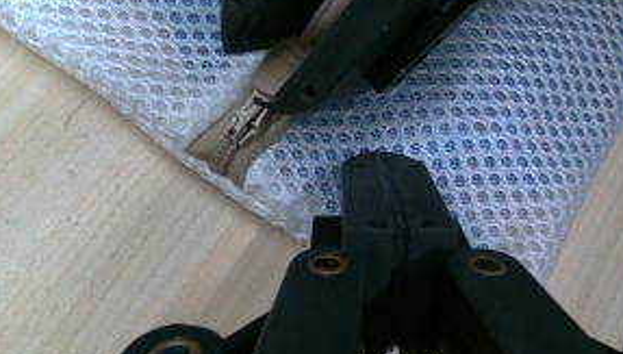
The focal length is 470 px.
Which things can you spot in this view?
Mesh fabric item, zipper, black grippers, wooden surface
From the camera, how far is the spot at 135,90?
Around 11.2 centimetres.
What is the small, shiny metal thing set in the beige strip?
A zipper slider
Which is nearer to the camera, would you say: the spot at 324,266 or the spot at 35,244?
The spot at 324,266.
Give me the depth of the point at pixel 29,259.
Around 10.6 centimetres.
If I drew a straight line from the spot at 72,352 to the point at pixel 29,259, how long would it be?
Around 2.2 centimetres.
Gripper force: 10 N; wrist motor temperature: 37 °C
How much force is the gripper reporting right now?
The gripper is reporting a force of 10 N.
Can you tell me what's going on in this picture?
Black robotic grippers are at a zipper on a white and blue mesh fabric item lying on a light wooden surface.
